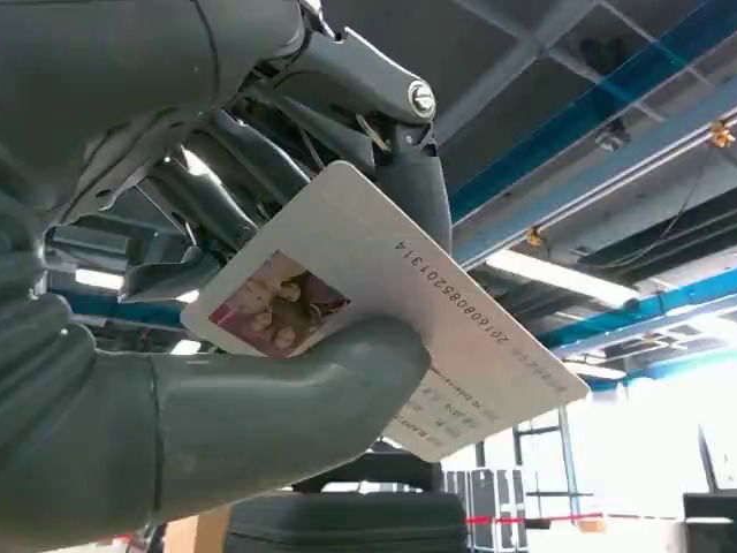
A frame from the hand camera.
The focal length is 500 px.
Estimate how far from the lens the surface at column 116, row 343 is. 4.64 meters
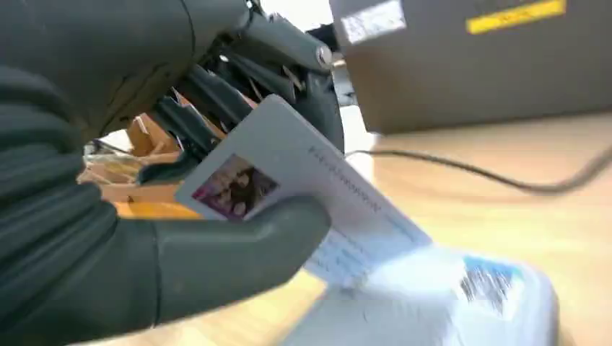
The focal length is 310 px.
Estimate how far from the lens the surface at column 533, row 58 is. 0.31 meters
